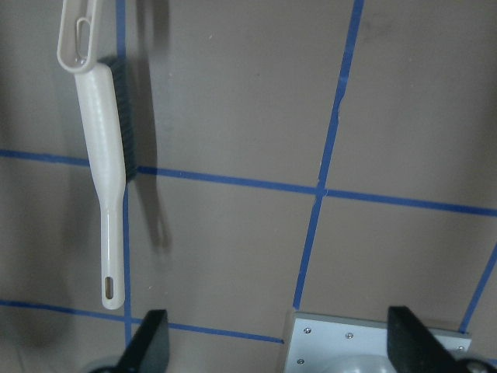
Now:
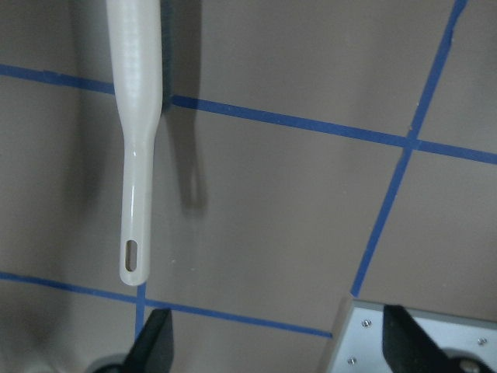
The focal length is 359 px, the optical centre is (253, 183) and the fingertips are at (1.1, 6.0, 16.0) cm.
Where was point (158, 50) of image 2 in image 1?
[119, 145]
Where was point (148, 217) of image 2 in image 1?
[120, 259]
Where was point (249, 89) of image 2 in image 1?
[194, 159]
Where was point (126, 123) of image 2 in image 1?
[100, 195]
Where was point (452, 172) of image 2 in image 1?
[356, 210]
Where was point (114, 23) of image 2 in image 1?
[88, 129]
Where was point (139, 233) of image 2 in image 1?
[114, 271]
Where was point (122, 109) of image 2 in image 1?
[97, 185]
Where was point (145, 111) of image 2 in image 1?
[113, 186]
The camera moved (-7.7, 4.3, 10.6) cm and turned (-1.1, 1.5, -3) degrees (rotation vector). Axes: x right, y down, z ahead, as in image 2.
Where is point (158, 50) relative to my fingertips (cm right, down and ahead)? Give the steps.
Same point in image 1: (119, 145)
Lens distortion: small
With the camera's turn undone = (119, 145) rotated by (1.1, -1.5, 3) degrees = (110, 130)
Shift in y = 130 - 50 = 80 px
Pixels from centre = 130 - 183 = -53 px
Depth = (focal length × move down - pixels from centre × move ahead) / shift = (359 × 4.3 - (-53) × 10.6) / 80 = (1543.7 - (-561.8)) / 80 = 2105.5 / 80 = 26.3 cm
Right of the camera = (x - centre x) × depth / focal length = (158 - 253) × 26.3 / 359 = -7.0 cm
Down from the camera = (y - centre y) × depth / focal length = (50 - 183) × 26.3 / 359 = -9.7 cm
Offset = (right, down, depth) - fingertips = (-7.0, -9.7, 26.3) - (1.1, 6.0, 16.0) = (-8.1, -15.7, 10.3) cm
Between the fingers? no
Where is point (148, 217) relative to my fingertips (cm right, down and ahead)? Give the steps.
Same point in image 1: (120, 259)
Lens distortion: small
With the camera's turn undone = (120, 259) rotated by (1.1, -1.5, 3) degrees = (106, 245)
Shift in x = 106 - 148 = -42 px
Pixels from centre = 106 - 253 = -147 px
Depth = (focal length × move right - pixels from centre × move ahead) / shift = (359 × (-7.7) - (-147) × 10.6) / (-42) = (-2764.3 - (-1558.2)) / (-42) = -1206.1 / (-42) = 28.7 cm
Right of the camera = (x - centre x) × depth / focal length = (148 - 253) × 28.7 / 359 = -8.4 cm
Down from the camera = (y - centre y) × depth / focal length = (217 - 183) × 28.7 / 359 = 2.7 cm
Offset = (right, down, depth) - fingertips = (-8.4, 2.7, 28.7) - (1.1, 6.0, 16.0) = (-9.5, -3.3, 12.7) cm
Between the fingers? no
